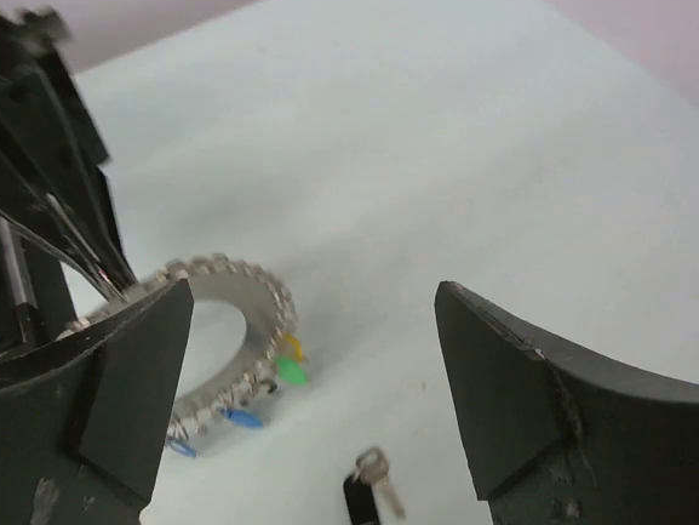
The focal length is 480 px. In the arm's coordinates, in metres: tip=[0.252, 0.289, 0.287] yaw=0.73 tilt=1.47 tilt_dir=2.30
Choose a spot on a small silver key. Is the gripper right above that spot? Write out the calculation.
Small silver key: at (372, 464)
Where the gripper would land: (344, 448)
Error right in the picture ≈ 0.022 m
Error up in the picture ≈ -0.013 m
Picture right, in the arm's axes = (cos(yaw), sin(yaw)) = (cos(0.73), sin(0.73)) = (0.745, 0.667)
Picture up, in the arm's axes = (-sin(yaw), cos(yaw)) = (-0.667, 0.745)
Move = error right × picture right + error up × picture up = 0.022 × (0.745, 0.667) + (-0.013) × (-0.667, 0.745) = (0.025, 0.005) m
New position = tip + move = (0.252, 0.289) + (0.025, 0.005) = (0.277, 0.294) m
Distance to move = √(0.025² + 0.005²) = 0.025 m
Lined up (within 0.02 m)? 0.025 ≥ 0.02, so no
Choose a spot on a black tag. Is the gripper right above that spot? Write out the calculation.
Black tag: at (357, 494)
Where the gripper would land: (344, 448)
Error right in the picture ≈ 0.009 m
Error up in the picture ≈ -0.033 m
Picture right, in the arm's axes = (cos(yaw), sin(yaw)) = (cos(0.73), sin(0.73)) = (0.745, 0.667)
Picture up, in the arm's axes = (-sin(yaw), cos(yaw)) = (-0.667, 0.745)
Move = error right × picture right + error up × picture up = 0.009 × (0.745, 0.667) + (-0.033) × (-0.667, 0.745) = (0.029, -0.019) m
New position = tip + move = (0.252, 0.289) + (0.029, -0.019) = (0.281, 0.270) m
Distance to move = √(0.029² + (-0.019)²) = 0.035 m
Lined up (within 0.02 m)? 0.035 ≥ 0.02, so no
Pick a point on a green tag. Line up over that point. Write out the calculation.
Green tag: at (296, 378)
Where the gripper would land: (344, 448)
Error right in the picture ≈ -0.038 m
Error up in the picture ≈ 0.055 m
Picture right, in the arm's axes = (cos(yaw), sin(yaw)) = (cos(0.73), sin(0.73)) = (0.745, 0.667)
Picture up, in the arm's axes = (-sin(yaw), cos(yaw)) = (-0.667, 0.745)
Move = error right × picture right + error up × picture up = -0.038 × (0.745, 0.667) + 0.055 × (-0.667, 0.745) = (-0.065, 0.016) m
New position = tip + move = (0.252, 0.289) + (-0.065, 0.016) = (0.187, 0.305) m
Distance to move = √((-0.065)² + 0.016²) = 0.067 m
Already lined up (within 0.02 m)? 0.067 ≥ 0.02, so no
